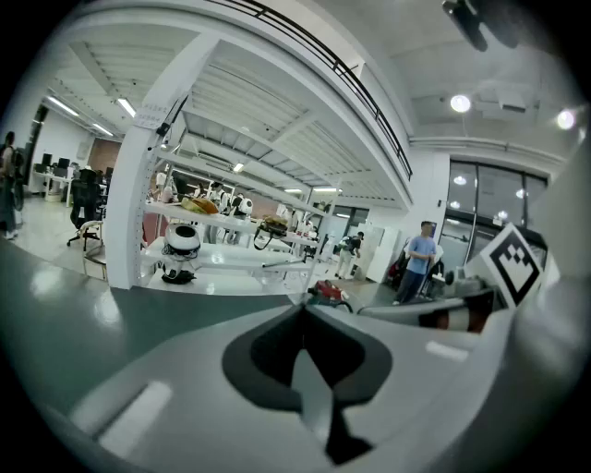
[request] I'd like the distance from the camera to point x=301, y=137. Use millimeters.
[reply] 2531 mm
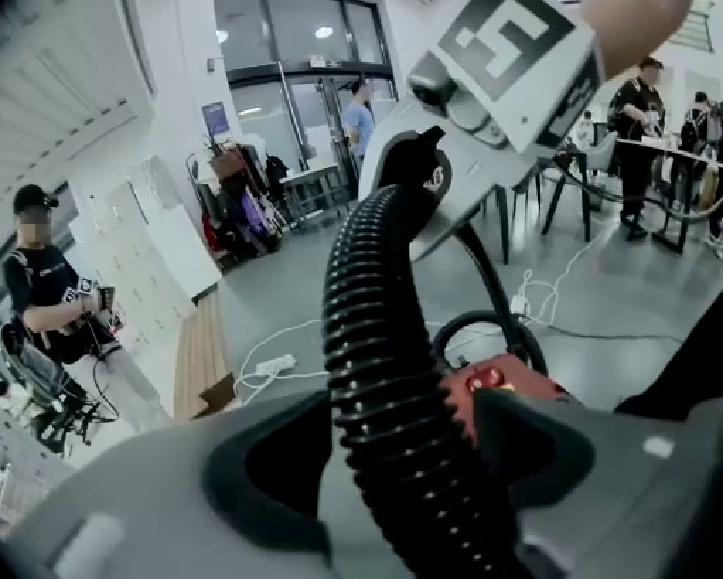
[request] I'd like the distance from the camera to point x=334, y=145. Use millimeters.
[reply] 3675 mm
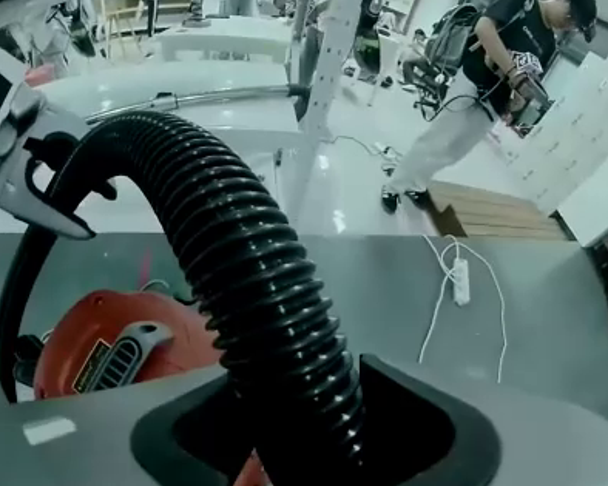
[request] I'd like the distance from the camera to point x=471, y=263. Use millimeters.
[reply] 943 mm
